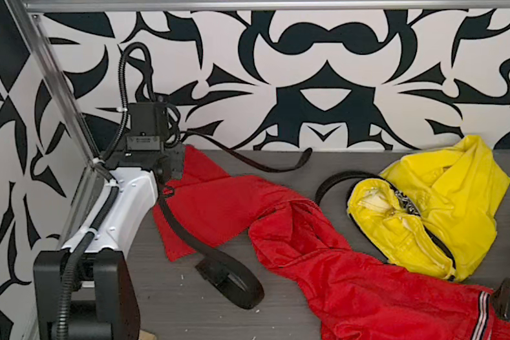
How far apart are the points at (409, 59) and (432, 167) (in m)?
0.243
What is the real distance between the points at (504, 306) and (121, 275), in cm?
53.9
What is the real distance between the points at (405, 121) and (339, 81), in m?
0.206
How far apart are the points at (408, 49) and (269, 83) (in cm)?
31.4
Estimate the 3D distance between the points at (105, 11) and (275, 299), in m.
0.664
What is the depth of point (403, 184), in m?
1.071
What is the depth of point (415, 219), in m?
1.023
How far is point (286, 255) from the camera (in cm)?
97.3
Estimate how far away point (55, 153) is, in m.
1.101
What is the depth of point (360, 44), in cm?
103.9
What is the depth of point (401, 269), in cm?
98.1
